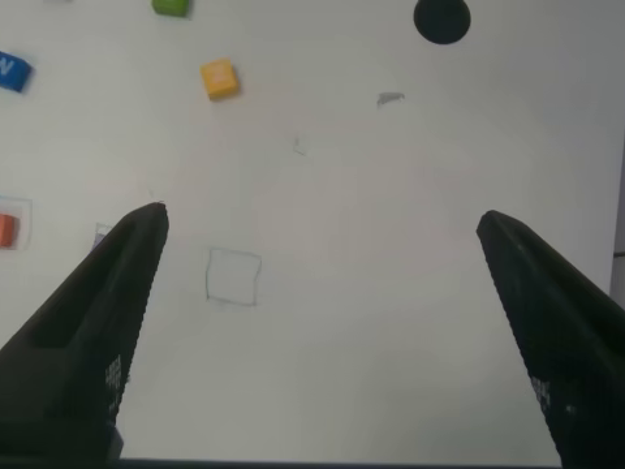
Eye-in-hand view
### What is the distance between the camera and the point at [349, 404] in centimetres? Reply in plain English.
In this image, the depth of the point at [349, 404] is roughly 39 centimeters.

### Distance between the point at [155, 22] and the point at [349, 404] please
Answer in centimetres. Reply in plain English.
distance from the point at [155, 22] to the point at [349, 404] is roughly 42 centimeters

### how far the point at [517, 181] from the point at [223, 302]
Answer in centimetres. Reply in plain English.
Taking depth into account, the point at [517, 181] and the point at [223, 302] are 31 centimeters apart.

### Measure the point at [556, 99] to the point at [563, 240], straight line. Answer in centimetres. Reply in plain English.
The real-world distance between the point at [556, 99] and the point at [563, 240] is approximately 14 centimeters.

